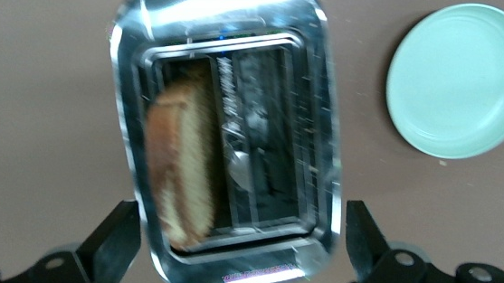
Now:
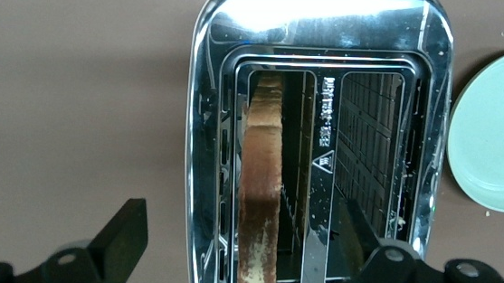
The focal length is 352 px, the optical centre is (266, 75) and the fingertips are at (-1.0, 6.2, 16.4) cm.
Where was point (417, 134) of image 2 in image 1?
[308, 94]
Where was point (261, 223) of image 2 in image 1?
[166, 175]
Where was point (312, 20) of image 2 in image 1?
[198, 14]
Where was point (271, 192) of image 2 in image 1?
[169, 150]
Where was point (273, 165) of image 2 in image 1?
[169, 130]
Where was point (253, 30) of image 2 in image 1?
[153, 29]
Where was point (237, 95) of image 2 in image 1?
[151, 83]
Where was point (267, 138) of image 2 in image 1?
[167, 111]
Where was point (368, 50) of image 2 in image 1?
[251, 31]
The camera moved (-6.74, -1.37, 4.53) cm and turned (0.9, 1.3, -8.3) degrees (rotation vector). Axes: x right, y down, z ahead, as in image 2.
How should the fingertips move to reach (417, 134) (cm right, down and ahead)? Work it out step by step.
Match in image 1: (308, 94)
Lens distortion: small
With the camera's turn undone = (308, 94) rotated by (-0.9, -1.3, 8.3) degrees = (296, 105)
Shift in x = 296 − 417 = -121 px
Pixels from centre = 296 − 266 = 30 px
Depth = (focal length × move right − pixels from centre × move ahead) / shift = (352 × (-6.74) − 30 × 4.53) / (-121) = (-2372.48 − 135.9) / (-121) = -2508.38 / (-121) = 20.7 cm
Right of the camera = (x − centre x) × depth / focal length = (417 − 266) × 20.7 / 352 = 8.9 cm
Down from the camera = (y − centre y) × depth / focal length = (134 − 75) × 20.7 / 352 = 3.5 cm
From the fingertips = (right, down, depth) − fingertips = (8.9, 3.5, 20.7) − (-1.0, 6.2, 16.4) = (9.9, -2.7, 4.3) cm
Would the fingertips close on that exact spot? no
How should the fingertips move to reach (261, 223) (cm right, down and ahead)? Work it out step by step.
Match in image 1: (166, 175)
Lens distortion: small
With the camera's turn undone = (166, 175) rotated by (-0.9, -1.3, 8.3) degrees = (143, 165)
Shift in x = 143 − 261 = -118 px
Pixels from centre = 143 − 266 = -123 px
Depth = (focal length × move right − pixels from centre × move ahead) / shift = (352 × (-6.74) − (-123) × 4.53) / (-118) = (-2372.48 − (-557.19)) / (-118) = -1815.29 / (-118) = 15.4 cm
Right of the camera = (x − centre x) × depth / focal length = (261 − 266) × 15.4 / 352 = -0.2 cm
Down from the camera = (y − centre y) × depth / focal length = (223 − 75) × 15.4 / 352 = 6.5 cm
From the fingertips = (right, down, depth) − fingertips = (-0.2, 6.5, 15.4) − (-1.0, 6.2, 16.4) = (0.8, 0.3, -1.0) cm
Would the fingertips close on that exact spot? yes
